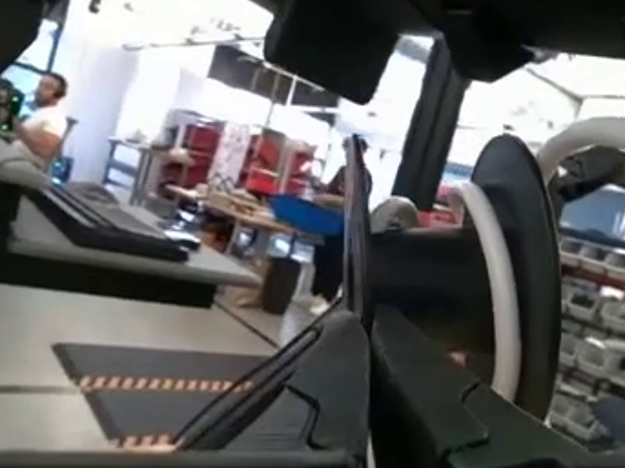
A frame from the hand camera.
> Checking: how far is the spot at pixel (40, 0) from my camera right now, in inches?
about 14.1 in
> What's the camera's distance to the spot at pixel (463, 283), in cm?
about 13.4 cm
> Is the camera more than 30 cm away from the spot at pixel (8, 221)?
yep
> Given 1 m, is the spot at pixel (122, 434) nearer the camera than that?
nope
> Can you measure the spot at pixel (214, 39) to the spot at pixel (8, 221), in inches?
about 187.4 in
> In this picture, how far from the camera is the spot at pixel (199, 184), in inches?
about 204.7 in
